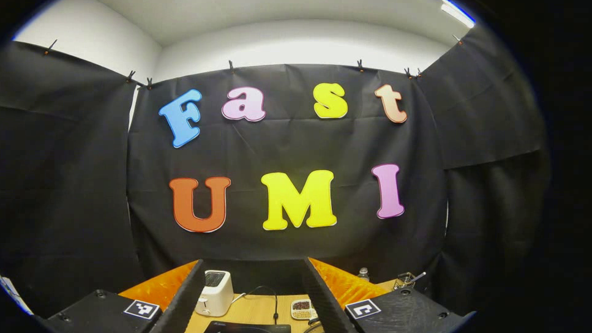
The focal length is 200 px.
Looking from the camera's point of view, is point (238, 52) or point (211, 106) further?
point (238, 52)

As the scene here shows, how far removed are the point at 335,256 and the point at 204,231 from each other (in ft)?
2.086

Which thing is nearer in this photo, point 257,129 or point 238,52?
point 257,129

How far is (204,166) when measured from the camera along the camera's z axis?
2.745ft

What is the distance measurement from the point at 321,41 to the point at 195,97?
47.43 inches

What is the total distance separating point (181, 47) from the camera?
4.528ft

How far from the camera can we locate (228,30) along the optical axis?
1.428 m

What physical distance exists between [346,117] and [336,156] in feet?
0.778

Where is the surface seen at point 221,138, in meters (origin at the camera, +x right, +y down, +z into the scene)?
(-0.344, -0.157, 0.866)

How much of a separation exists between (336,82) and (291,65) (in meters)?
0.269

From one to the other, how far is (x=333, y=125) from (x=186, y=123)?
2.421 feet

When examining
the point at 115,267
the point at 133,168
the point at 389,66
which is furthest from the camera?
the point at 389,66

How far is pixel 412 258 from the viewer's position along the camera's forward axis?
757 mm

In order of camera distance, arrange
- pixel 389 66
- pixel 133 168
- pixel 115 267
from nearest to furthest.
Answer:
pixel 115 267, pixel 133 168, pixel 389 66

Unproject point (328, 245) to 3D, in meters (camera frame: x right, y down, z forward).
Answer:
(0.164, 0.407, 0.835)

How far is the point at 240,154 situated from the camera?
862 millimetres

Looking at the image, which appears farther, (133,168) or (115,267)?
(133,168)

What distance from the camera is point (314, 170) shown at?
0.884 meters

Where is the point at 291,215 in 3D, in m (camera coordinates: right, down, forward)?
(-0.017, 0.245, 0.838)

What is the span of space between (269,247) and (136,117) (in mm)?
1105

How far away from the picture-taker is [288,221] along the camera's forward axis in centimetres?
83.5

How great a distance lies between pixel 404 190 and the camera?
2.893 feet

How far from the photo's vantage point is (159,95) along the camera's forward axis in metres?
0.865
